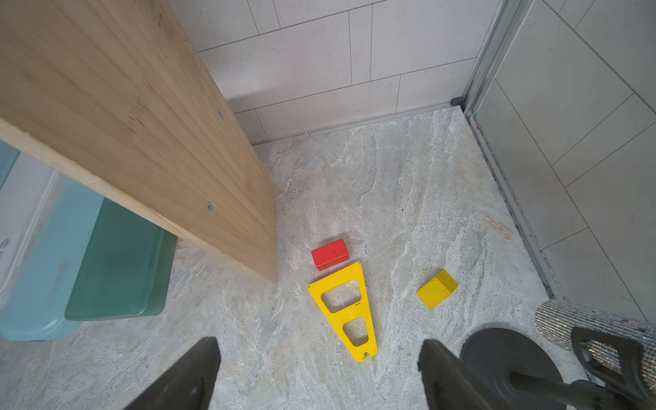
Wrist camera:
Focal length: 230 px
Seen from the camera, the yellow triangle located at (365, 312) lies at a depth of 35.2 cm.
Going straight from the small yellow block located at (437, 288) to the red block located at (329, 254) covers 16.9 cm.
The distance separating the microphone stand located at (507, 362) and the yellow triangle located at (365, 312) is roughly 18.6 cm.
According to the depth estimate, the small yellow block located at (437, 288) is 34.0 cm from the camera.
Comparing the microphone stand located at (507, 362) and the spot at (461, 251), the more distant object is the spot at (461, 251).
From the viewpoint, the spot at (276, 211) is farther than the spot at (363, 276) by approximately 9.8 cm.
